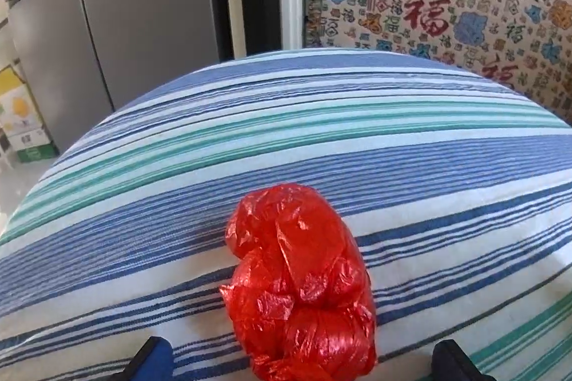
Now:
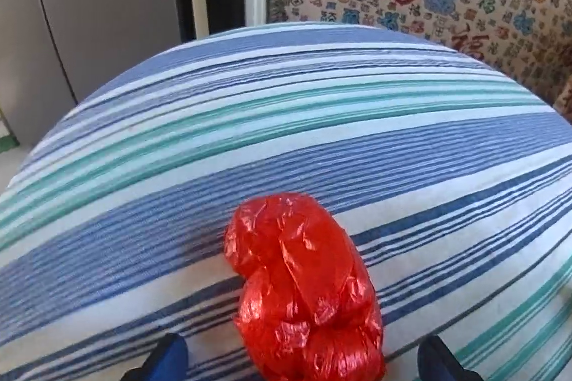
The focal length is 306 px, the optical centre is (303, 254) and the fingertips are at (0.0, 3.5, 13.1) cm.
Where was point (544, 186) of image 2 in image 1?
[564, 202]
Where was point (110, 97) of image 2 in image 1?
[144, 107]
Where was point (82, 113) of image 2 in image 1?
[116, 120]
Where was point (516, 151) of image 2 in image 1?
[536, 169]
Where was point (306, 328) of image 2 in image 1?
[290, 302]
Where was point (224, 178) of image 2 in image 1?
[239, 180]
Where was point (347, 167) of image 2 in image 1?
[360, 175]
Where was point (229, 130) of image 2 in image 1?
[250, 140]
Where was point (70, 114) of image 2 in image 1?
[105, 120]
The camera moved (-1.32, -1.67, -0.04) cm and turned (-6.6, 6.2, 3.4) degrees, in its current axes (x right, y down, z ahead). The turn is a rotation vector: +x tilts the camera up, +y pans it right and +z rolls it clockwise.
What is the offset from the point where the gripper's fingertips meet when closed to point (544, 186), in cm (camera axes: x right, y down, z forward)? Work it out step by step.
In image 1: (564, 202)
Lens distortion: too large to triangulate
Depth: about 18.0 cm
Right of the camera: about 18.8 cm
Down from the camera: about -5.3 cm
Offset = (right, down, depth) - fingertips = (18.8, -5.3, 18.0) - (0.0, 3.5, 13.1) = (18.8, -8.8, 4.9) cm
Is that point where the fingertips would close? no
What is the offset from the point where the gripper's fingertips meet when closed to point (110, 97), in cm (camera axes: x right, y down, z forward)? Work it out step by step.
In image 1: (144, 107)
Lens distortion: too large to triangulate
Depth: about 19.3 cm
Right of the camera: about -16.1 cm
Down from the camera: about -13.1 cm
Offset = (right, down, depth) - fingertips = (-16.1, -13.1, 19.3) - (0.0, 3.5, 13.1) = (-16.1, -16.6, 6.2) cm
Is that point where the fingertips would close? no
